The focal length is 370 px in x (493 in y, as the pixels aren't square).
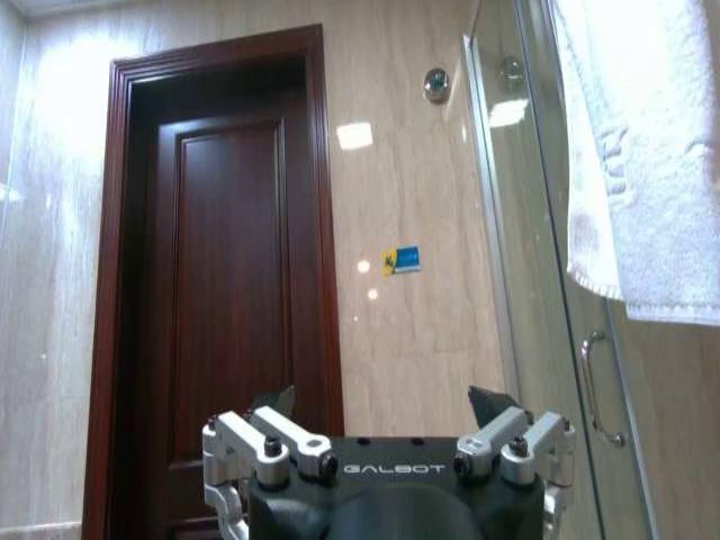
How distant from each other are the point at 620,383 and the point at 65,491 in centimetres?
144.4

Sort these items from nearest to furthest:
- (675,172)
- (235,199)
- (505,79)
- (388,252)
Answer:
1. (675,172)
2. (505,79)
3. (388,252)
4. (235,199)

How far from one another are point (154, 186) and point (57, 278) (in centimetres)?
38.1

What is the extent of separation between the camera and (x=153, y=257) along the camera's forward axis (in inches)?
51.63

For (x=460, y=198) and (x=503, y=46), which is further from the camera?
(x=460, y=198)

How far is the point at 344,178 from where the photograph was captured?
1.221 meters

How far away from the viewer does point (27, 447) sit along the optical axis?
1108 mm

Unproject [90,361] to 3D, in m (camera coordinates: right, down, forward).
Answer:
(-0.871, 0.209, 1.156)

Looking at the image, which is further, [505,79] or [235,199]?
[235,199]

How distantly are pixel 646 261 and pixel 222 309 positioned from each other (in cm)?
116.6

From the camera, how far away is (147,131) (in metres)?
1.381

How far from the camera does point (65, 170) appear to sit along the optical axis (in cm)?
128.1

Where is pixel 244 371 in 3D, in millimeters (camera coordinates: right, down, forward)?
(-397, 243, 1215)

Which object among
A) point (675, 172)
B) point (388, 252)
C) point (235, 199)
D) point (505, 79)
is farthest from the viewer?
point (235, 199)

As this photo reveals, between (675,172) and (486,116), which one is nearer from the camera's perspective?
(675,172)

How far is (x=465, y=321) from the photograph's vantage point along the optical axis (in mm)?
1111

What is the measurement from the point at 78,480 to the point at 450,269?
3.999 ft

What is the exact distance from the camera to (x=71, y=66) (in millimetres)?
1359

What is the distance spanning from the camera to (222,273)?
1.286 metres

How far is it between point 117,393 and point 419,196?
106.2cm

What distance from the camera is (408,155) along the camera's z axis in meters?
1.218

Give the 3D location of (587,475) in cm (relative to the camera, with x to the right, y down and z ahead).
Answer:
(43.2, 29.2, 70.5)

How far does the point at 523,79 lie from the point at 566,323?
0.441 m
